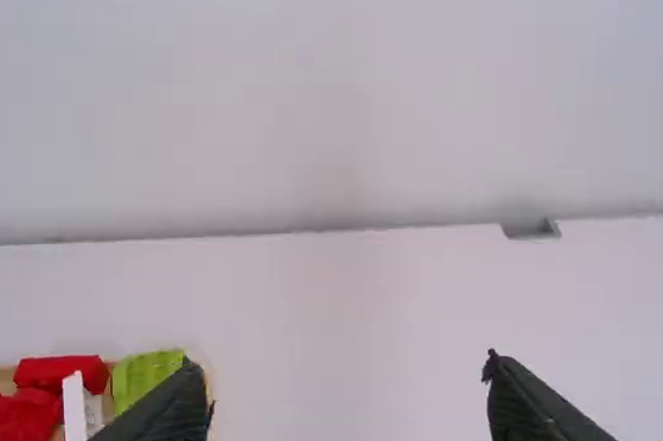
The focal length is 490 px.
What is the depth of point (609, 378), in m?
0.43
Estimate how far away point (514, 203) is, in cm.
61.0
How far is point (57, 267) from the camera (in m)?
0.54
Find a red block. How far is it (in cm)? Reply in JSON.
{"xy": [57, 371], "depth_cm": 39.6}
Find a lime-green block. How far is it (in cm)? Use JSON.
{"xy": [144, 375], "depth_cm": 39.9}
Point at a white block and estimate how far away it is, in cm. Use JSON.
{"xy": [79, 411], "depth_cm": 36.0}
